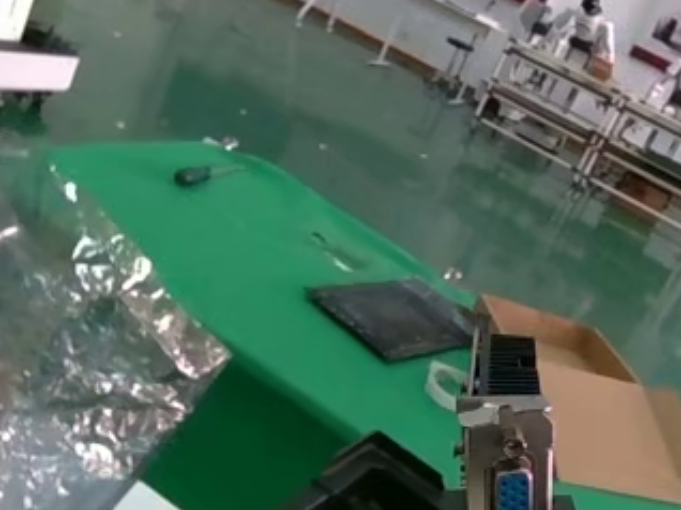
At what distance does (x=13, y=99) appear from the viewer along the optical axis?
11.675ft

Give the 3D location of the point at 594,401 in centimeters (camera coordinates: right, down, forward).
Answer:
(35.8, 20.7, 116.0)

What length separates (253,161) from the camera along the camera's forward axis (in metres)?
1.643

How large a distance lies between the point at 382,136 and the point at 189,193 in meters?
4.293

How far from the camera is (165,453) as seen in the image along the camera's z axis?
1085mm

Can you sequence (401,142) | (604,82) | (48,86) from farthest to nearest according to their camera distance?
(604,82) > (401,142) > (48,86)

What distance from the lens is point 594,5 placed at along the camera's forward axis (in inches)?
278.09

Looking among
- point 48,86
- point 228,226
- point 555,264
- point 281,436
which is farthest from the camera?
point 555,264

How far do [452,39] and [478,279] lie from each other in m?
4.231

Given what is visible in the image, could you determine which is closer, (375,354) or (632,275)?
(375,354)

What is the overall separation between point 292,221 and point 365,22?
6861mm

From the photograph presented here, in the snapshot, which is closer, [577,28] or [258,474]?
[258,474]

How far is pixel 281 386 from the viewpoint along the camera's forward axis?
3.275ft

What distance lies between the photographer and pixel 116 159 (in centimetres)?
138.7

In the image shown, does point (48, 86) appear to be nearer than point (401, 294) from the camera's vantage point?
No

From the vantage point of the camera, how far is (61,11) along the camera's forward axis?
5021mm

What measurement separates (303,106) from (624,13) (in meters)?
3.569

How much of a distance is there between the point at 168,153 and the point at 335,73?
17.327 ft

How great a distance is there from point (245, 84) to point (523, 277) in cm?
215.2

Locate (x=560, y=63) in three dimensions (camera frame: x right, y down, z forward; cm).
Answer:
(185.3, -162.4, 686.3)

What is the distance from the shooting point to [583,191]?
6640mm

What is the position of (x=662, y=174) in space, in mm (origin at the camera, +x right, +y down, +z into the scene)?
(2617, -651, 6531)

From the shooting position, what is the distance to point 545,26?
7.392m
